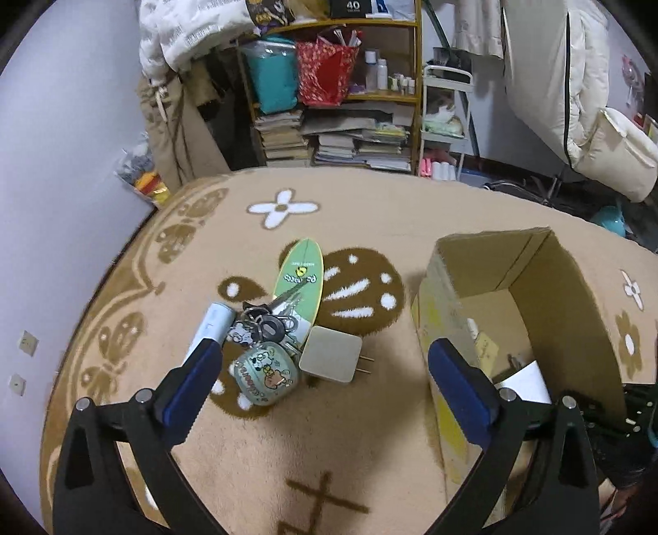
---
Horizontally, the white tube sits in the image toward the left.
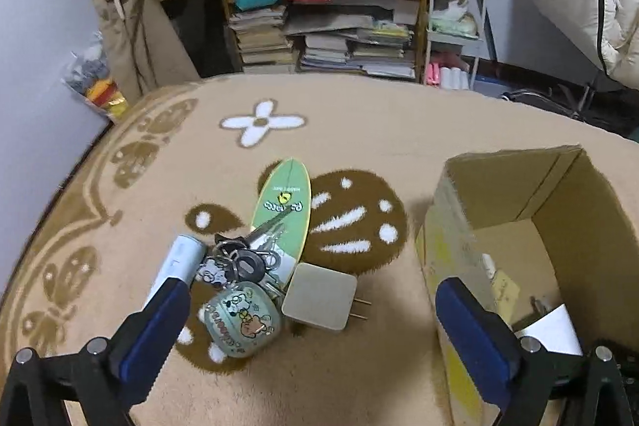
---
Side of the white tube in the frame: left.
